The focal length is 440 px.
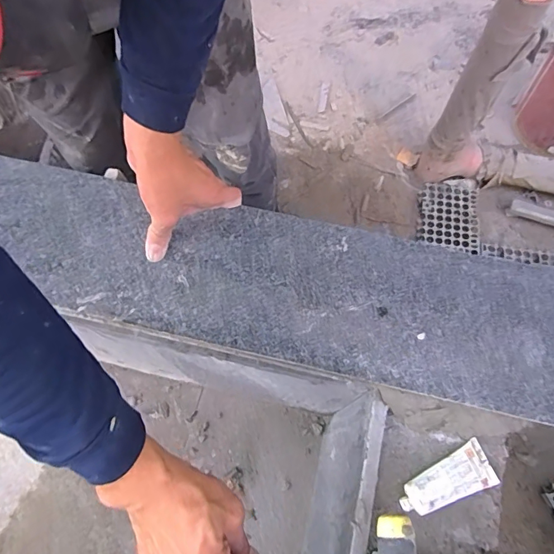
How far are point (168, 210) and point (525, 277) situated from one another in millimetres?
406

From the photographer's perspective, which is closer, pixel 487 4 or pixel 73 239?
pixel 73 239

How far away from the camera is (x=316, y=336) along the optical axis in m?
0.471

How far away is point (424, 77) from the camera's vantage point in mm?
1483

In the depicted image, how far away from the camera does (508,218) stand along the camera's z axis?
123.7cm

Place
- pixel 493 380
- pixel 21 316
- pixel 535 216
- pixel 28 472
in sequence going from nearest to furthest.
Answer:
pixel 21 316, pixel 493 380, pixel 28 472, pixel 535 216

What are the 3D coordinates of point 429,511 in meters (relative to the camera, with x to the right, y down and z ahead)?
(0.145, 0.223, 0.419)

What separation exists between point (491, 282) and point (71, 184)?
51.8 cm

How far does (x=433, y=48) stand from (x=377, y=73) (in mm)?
235

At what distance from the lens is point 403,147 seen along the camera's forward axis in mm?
1336

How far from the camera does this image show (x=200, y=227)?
0.525 meters

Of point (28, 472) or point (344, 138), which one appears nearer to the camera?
point (28, 472)

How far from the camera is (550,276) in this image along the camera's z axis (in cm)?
50.8

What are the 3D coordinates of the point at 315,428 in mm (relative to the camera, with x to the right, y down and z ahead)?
(73, 285, 828)

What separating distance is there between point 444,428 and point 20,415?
385 millimetres

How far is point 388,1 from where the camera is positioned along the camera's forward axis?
1.659m

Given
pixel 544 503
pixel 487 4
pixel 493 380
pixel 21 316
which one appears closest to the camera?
pixel 21 316

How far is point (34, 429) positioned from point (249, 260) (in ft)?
0.904

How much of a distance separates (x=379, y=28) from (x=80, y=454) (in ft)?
5.616

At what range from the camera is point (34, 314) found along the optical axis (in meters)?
0.302

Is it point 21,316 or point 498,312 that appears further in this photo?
point 498,312

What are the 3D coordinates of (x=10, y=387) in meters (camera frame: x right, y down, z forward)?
(-0.167, 0.069, 0.277)

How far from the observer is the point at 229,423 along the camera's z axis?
83.0cm
